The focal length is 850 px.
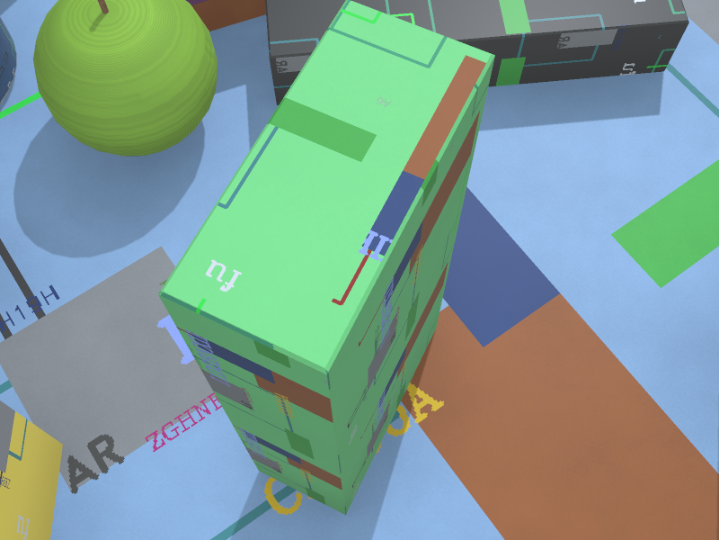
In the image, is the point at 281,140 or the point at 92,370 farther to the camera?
the point at 92,370

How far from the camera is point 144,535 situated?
321 mm

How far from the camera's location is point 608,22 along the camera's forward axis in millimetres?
375

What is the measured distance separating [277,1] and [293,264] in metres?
0.243

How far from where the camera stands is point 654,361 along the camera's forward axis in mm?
348

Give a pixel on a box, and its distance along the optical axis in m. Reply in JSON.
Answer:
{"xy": [334, 249], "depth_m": 0.172}

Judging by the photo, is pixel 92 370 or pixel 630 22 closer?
pixel 92 370

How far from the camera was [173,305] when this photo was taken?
0.561 ft

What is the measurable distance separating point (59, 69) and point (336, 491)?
0.196 metres

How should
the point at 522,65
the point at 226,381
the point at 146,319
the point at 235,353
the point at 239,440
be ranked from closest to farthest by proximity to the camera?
1. the point at 235,353
2. the point at 226,381
3. the point at 239,440
4. the point at 146,319
5. the point at 522,65

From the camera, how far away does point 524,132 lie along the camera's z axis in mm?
394

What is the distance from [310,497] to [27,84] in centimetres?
24.0

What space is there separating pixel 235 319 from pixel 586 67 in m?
0.286

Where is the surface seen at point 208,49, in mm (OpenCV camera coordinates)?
(-64, -93, 358)

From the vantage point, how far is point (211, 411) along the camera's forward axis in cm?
34.0

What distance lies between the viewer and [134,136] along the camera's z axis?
34.9 cm

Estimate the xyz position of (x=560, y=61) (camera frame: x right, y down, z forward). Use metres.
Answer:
(0.093, -0.096, 0.392)

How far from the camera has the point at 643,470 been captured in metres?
0.330
